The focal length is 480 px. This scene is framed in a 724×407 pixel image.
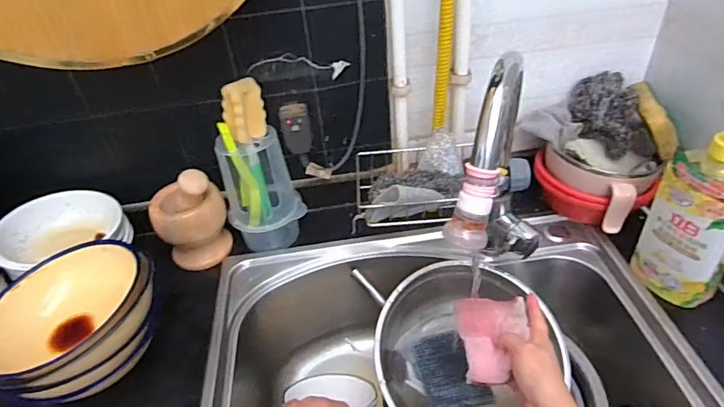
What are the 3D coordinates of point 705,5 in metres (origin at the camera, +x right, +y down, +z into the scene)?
(0.451, -0.260, 0.624)

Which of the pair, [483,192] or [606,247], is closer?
[483,192]

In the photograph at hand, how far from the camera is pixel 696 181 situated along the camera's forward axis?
0.52m

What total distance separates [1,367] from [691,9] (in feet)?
3.18

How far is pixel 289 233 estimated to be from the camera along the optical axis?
2.550ft

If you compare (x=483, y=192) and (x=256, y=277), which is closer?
(x=483, y=192)

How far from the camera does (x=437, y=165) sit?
64.5 cm

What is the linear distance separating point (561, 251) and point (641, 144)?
0.667ft

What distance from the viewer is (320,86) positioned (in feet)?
2.28

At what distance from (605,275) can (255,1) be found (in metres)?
0.60

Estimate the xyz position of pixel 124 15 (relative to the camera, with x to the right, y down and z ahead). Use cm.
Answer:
(-24.7, -19.6, 49.4)

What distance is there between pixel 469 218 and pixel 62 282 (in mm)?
489

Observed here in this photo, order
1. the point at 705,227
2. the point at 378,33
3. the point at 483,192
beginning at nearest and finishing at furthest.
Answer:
1. the point at 483,192
2. the point at 705,227
3. the point at 378,33

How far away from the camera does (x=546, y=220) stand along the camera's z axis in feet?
2.43

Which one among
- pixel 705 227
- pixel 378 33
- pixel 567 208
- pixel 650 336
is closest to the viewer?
pixel 705 227

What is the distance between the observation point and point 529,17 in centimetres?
67.9

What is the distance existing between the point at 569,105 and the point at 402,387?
498 millimetres

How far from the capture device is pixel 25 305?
21.99 inches

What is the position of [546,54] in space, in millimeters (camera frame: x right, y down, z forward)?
(278, -224, 716)

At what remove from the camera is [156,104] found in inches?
27.84

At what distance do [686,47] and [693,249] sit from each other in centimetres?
29.6

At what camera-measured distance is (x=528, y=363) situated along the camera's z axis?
18.88 inches

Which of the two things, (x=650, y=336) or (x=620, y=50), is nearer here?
(x=650, y=336)
